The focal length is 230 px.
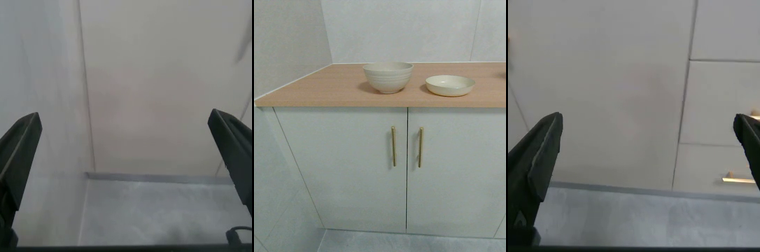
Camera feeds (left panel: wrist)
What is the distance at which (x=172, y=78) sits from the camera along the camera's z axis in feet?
1.678

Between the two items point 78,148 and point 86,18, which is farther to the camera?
point 78,148

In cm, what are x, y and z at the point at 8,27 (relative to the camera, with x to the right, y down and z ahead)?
(-11.7, -9.8, 21.8)

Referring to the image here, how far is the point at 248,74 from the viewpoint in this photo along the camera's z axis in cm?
51.0

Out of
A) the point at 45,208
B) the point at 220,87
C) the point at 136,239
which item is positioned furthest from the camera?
the point at 136,239

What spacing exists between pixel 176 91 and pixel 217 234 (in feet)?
1.622

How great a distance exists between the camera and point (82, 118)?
22.94 inches

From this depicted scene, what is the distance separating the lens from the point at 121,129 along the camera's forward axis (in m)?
0.603

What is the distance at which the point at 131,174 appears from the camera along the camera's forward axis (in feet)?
2.523

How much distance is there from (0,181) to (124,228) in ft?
2.322

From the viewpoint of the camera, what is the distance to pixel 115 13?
0.417 m

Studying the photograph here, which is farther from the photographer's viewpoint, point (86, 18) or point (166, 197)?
point (166, 197)

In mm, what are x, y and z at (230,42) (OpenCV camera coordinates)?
(203, -165, 464)

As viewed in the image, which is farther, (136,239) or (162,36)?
(136,239)

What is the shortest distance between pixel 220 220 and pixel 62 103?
0.654m

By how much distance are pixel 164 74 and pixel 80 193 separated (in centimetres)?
40.7

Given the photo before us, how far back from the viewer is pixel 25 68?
10.15 inches

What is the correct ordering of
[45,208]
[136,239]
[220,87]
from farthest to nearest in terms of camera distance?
[136,239]
[220,87]
[45,208]

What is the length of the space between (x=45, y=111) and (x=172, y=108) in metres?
0.328

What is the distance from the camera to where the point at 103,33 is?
0.439 m

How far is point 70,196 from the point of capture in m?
0.532

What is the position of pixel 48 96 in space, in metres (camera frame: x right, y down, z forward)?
(-0.118, -0.045, 0.339)

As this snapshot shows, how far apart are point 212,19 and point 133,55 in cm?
15.9
